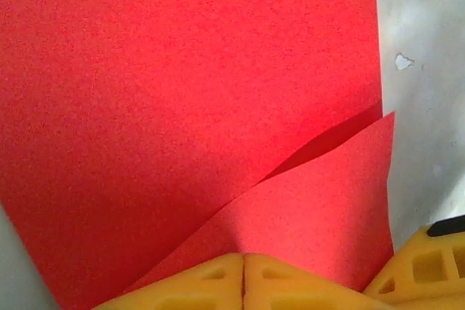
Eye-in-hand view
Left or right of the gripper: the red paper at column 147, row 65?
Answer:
Should be left.
